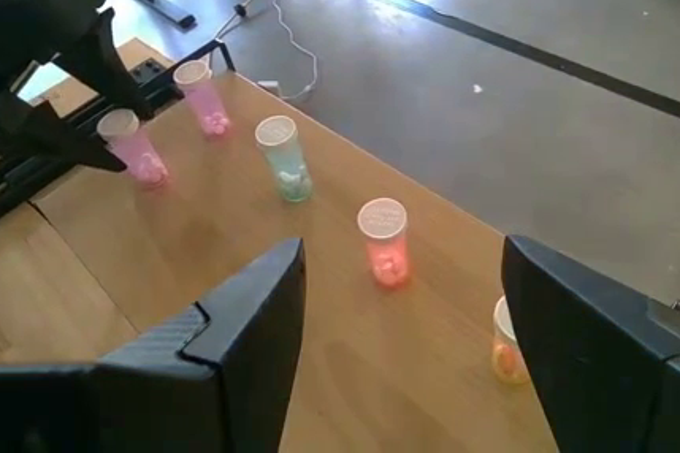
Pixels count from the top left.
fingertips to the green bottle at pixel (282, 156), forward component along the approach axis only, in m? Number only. 0.220
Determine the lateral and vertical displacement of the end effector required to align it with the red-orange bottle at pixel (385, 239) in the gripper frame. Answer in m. right 0.001, down 0.075
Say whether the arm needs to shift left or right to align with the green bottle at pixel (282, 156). left
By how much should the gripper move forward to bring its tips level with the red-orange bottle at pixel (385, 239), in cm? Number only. 14.6
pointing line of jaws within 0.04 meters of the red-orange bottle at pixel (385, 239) no
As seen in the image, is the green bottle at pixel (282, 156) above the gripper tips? yes
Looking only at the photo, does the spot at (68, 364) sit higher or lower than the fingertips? lower
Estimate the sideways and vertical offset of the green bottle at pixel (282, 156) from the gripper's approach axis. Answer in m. left 0.064, down 0.054
